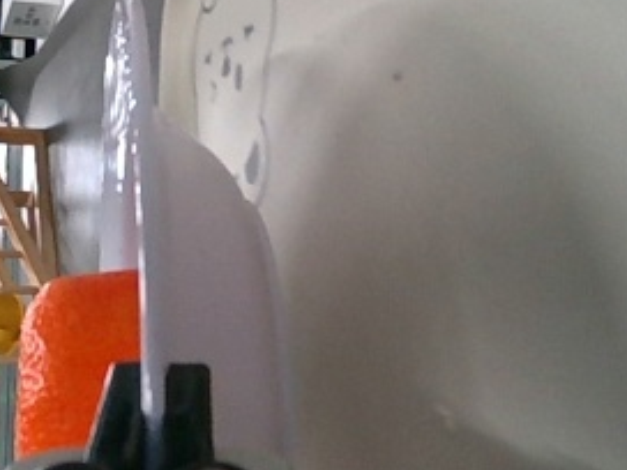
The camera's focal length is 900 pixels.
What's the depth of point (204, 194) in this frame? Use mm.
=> I'd say 194 millimetres.
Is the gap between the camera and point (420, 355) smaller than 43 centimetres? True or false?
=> True.
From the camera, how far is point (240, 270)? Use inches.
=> 7.4 inches from the camera.
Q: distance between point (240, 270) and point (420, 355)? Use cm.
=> ~4.7 centimetres
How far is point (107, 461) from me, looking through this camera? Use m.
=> The camera is 0.129 metres from point (107, 461).
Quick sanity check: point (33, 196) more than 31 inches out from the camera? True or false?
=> True.
